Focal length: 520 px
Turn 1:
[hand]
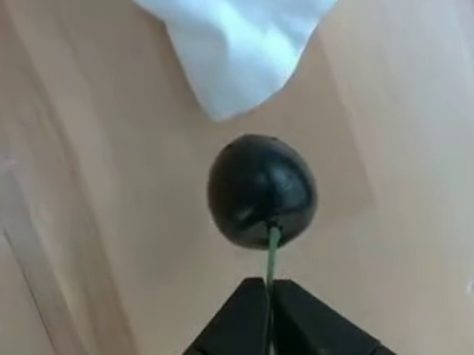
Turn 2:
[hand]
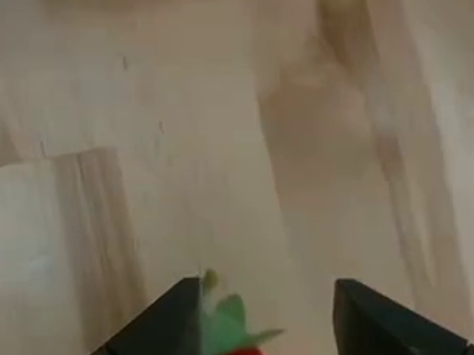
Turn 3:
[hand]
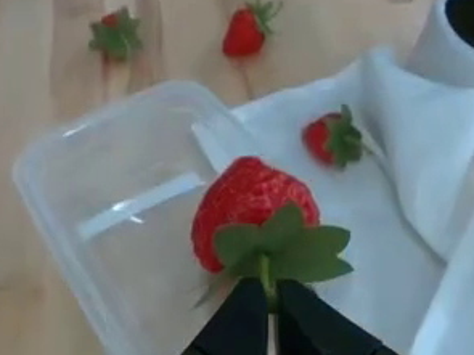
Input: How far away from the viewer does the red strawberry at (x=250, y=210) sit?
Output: Somewhere near 13.8 cm.
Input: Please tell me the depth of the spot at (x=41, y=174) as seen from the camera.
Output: That's 27.8 cm.
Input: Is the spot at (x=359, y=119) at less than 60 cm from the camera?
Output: yes
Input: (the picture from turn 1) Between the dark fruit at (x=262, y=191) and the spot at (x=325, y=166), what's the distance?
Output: About 3.8 cm apart.
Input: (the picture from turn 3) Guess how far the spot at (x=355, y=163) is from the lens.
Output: Close to 34.6 cm.
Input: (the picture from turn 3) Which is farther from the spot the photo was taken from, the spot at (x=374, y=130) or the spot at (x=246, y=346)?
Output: It would be the spot at (x=374, y=130).
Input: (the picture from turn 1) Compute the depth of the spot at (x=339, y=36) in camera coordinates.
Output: The camera is 15.0 cm from the spot at (x=339, y=36).
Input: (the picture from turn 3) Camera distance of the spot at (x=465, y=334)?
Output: Around 25.7 cm.
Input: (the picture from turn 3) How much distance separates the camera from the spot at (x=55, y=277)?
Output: 29.1 cm, roughly.
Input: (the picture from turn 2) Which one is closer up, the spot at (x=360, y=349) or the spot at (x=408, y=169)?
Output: Should be the spot at (x=360, y=349).
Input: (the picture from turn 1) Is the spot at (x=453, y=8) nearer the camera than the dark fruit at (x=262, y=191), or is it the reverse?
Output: The dark fruit at (x=262, y=191) sits closer.
